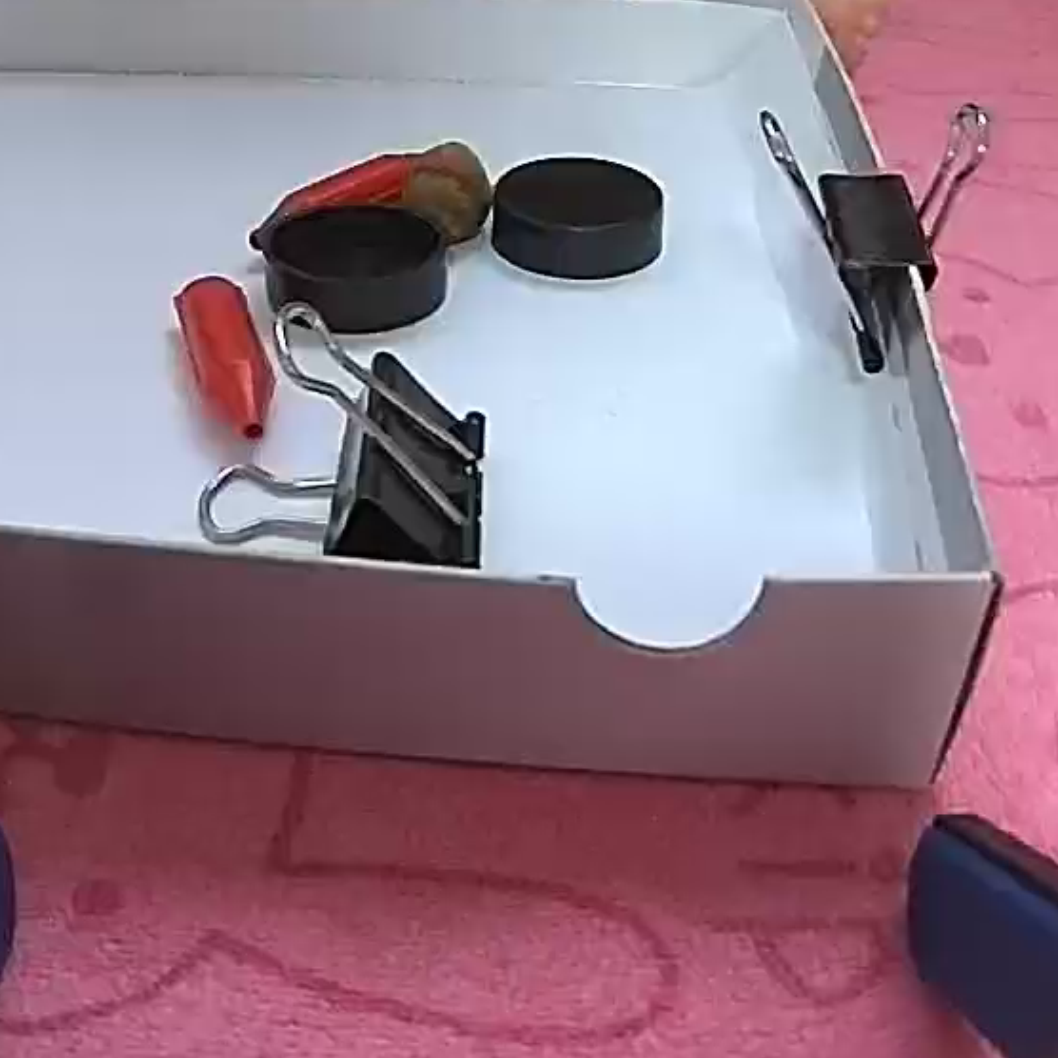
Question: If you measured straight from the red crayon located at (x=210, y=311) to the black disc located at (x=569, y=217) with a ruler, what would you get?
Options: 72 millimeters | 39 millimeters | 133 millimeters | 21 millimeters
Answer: 72 millimeters

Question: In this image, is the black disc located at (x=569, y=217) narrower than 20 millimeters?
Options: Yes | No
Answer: No

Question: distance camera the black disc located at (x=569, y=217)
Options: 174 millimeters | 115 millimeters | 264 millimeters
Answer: 264 millimeters

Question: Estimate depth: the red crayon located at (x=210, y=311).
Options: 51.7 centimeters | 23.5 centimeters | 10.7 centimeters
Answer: 23.5 centimeters

